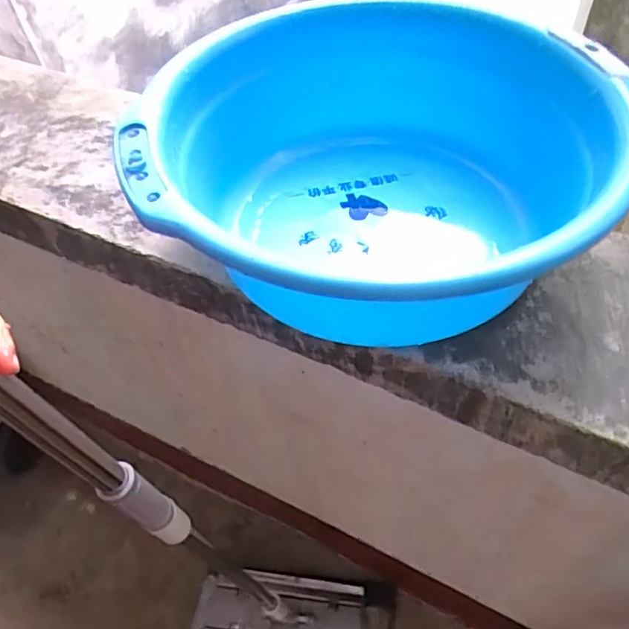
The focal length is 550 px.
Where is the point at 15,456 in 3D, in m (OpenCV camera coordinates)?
(-0.635, 0.302, 1.177)

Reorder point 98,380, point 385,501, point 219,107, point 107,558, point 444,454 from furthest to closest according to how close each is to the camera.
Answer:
point 107,558 → point 98,380 → point 385,501 → point 444,454 → point 219,107

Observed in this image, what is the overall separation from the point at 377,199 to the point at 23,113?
377 mm

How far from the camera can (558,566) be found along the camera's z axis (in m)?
0.638

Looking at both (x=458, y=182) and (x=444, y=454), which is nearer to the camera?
(x=458, y=182)

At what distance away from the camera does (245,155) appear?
48.1cm

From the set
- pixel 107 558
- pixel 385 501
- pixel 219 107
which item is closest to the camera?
pixel 219 107

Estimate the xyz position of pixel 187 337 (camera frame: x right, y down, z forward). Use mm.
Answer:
(-158, 29, 687)

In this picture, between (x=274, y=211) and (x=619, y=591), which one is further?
(x=619, y=591)

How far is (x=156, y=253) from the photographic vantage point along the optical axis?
45.6 cm

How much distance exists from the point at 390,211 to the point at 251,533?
2.968 ft

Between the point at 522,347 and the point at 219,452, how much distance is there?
684mm

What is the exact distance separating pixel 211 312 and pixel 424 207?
0.668 feet

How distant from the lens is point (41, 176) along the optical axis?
524 millimetres

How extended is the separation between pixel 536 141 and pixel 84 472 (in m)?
0.441

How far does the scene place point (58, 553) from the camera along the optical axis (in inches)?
43.57

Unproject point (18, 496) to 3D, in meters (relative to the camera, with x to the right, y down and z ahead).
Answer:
(-0.620, 0.382, 1.158)

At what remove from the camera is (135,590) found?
106.3 centimetres

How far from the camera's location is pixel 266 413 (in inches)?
29.25

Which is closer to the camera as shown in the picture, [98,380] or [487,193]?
[487,193]

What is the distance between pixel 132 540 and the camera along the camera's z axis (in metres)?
1.105

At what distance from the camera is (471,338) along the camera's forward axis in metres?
0.385

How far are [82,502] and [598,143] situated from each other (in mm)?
1183
